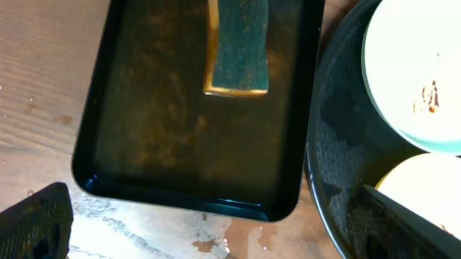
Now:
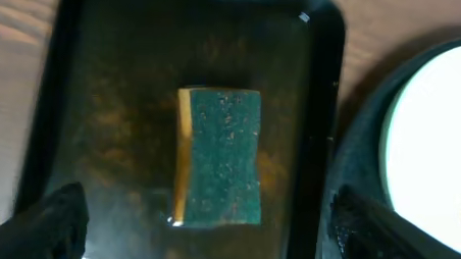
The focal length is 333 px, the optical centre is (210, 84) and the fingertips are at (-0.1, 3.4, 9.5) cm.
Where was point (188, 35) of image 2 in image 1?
out of view
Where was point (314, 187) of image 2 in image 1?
[307, 83]
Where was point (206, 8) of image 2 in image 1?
out of view
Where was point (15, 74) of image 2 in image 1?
out of view
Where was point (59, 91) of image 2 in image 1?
out of view
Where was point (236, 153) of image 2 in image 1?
[250, 40]
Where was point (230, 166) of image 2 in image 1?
[246, 49]
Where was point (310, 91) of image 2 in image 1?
[305, 5]
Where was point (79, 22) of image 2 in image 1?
out of view
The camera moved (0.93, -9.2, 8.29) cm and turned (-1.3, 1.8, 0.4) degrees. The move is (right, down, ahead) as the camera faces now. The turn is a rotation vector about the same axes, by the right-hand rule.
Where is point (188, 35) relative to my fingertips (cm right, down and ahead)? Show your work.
Match in image 1: out of view, so can't triangulate
Depth by eye ≈ 24.4 cm
Right of the camera = (x − centre x) × depth ÷ focal length = (188 − 210) × 24.4 ÷ 333 = -1.6 cm
Down from the camera = (y − centre y) × depth ÷ focal length = (35 − 84) × 24.4 ÷ 333 = -3.6 cm
From the fingertips = (right, down, depth) − fingertips = (-1.6, -3.6, 24.4) − (-0.1, 3.4, 9.5) = (-1.5, -7.0, 14.9) cm
Between the fingers? no
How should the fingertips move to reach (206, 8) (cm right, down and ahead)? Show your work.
Match in image 1: out of view, so can't triangulate
Depth by eye ≈ 24.9 cm
Right of the camera = (x − centre x) × depth ÷ focal length = (206 − 210) × 24.9 ÷ 333 = -0.3 cm
Down from the camera = (y − centre y) × depth ÷ focal length = (8 − 84) × 24.9 ÷ 333 = -5.7 cm
From the fingertips = (right, down, depth) − fingertips = (-0.3, -5.7, 24.9) − (-0.1, 3.4, 9.5) = (-0.2, -9.1, 15.4) cm
Between the fingers? no
